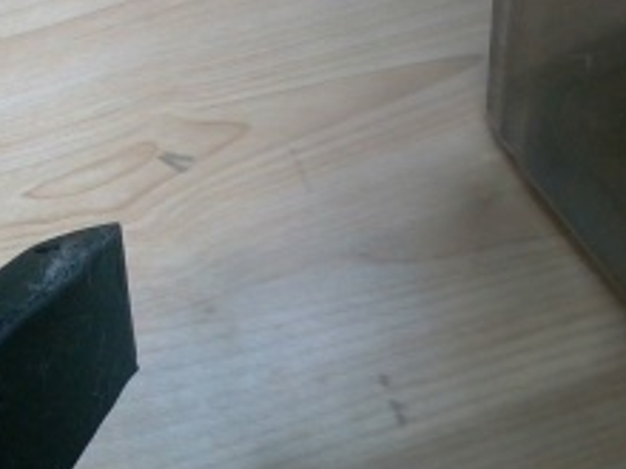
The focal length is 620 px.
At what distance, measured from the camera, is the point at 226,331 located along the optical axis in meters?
0.147

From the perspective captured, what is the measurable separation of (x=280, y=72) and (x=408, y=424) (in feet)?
0.356

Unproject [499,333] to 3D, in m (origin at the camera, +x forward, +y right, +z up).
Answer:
(0.139, 0.043, -0.023)

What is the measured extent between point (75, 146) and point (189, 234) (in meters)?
0.047

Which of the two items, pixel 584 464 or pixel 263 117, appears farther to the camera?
pixel 263 117

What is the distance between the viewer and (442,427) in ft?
0.430

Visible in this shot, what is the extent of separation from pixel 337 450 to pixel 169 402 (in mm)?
39

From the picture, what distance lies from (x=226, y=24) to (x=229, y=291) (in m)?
0.093

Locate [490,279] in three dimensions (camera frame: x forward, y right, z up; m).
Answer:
(0.146, 0.043, -0.011)

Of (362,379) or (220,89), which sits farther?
(220,89)

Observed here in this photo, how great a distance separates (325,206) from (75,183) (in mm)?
69

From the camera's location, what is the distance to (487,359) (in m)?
0.137

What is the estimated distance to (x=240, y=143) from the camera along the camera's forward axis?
174 millimetres

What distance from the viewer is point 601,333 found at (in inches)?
5.38

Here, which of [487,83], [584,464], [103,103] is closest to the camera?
[584,464]

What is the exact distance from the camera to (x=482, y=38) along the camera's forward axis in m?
0.185

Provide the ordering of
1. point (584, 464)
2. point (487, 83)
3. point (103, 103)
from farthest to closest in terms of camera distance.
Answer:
1. point (103, 103)
2. point (487, 83)
3. point (584, 464)

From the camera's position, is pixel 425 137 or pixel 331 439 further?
pixel 425 137

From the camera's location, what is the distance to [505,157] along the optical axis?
0.163 meters

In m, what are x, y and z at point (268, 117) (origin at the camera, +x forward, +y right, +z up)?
(0.177, -0.012, 0.033)

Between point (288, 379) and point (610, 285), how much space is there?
0.079 metres

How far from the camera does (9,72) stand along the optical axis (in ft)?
0.646

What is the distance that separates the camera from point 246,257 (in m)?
0.156
